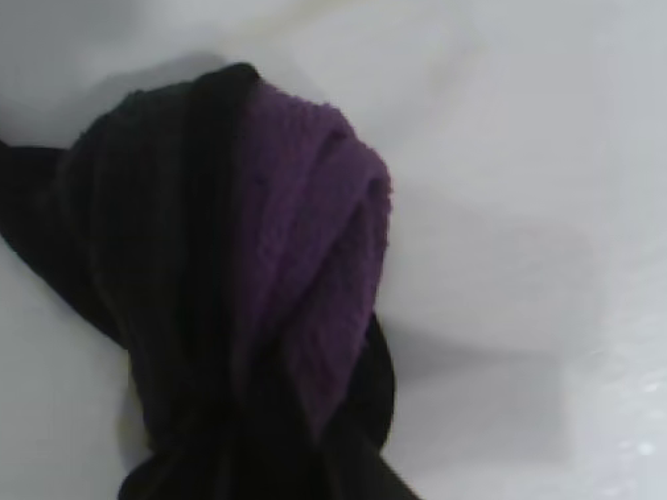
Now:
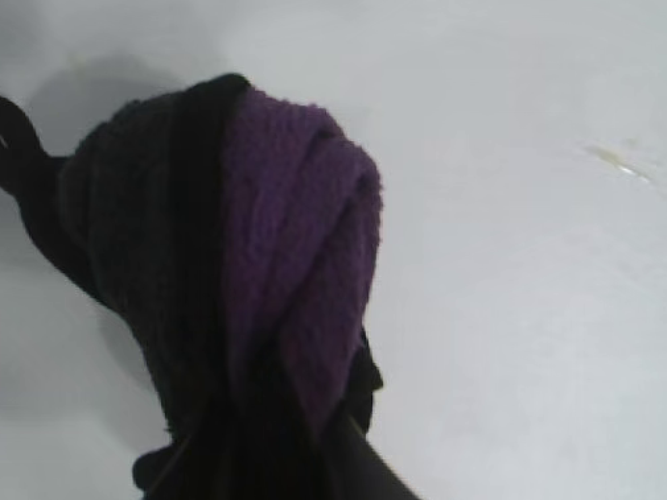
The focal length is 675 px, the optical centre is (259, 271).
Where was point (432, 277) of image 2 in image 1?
out of view
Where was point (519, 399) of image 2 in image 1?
out of view
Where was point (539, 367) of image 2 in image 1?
out of view
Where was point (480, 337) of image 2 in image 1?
out of view
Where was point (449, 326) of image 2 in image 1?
out of view
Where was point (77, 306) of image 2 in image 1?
out of view
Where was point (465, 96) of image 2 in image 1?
out of view
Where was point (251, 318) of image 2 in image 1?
moved
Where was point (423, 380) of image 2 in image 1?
out of view
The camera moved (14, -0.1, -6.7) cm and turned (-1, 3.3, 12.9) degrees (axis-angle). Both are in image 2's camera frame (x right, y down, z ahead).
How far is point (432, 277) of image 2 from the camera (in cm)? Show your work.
Match in image 1: out of view, so can't triangulate
Depth by eye ~ 20.5 cm
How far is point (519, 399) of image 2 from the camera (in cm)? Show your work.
Match in image 1: out of view, so can't triangulate
Depth by eye ~ 20.7 cm
